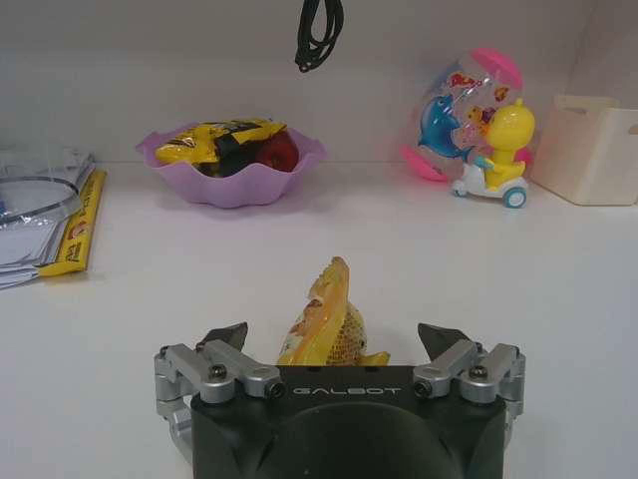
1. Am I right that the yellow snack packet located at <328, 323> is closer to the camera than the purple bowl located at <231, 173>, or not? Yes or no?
yes
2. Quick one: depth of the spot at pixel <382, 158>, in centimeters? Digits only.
63.0
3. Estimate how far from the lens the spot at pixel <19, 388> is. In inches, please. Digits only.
8.3
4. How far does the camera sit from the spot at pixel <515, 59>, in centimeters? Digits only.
59.0
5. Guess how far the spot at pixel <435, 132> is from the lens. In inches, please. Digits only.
20.0
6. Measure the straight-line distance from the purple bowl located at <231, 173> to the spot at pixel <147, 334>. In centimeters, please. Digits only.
20.3
